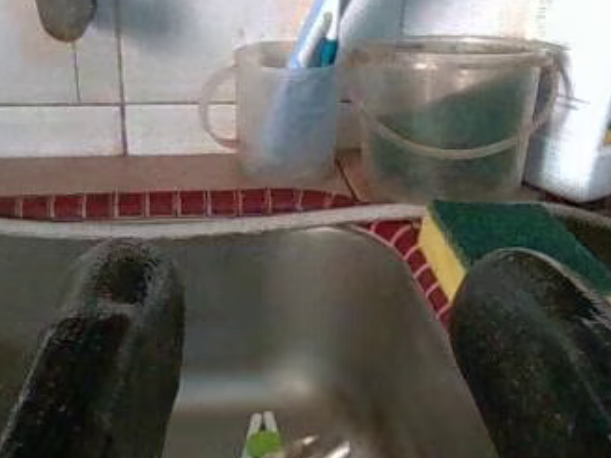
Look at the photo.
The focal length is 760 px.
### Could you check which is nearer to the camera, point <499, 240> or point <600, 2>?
Point <499, 240>

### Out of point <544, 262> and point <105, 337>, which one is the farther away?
Point <544, 262>

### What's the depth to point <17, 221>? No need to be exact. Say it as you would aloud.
Four hundred thirty-five millimetres

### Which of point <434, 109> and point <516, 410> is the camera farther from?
Point <434, 109>

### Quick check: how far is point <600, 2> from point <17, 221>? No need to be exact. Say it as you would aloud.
Three hundred fifty-nine millimetres

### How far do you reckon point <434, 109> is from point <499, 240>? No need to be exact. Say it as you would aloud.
Eighty-six millimetres

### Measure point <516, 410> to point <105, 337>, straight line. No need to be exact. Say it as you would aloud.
Forty-seven millimetres

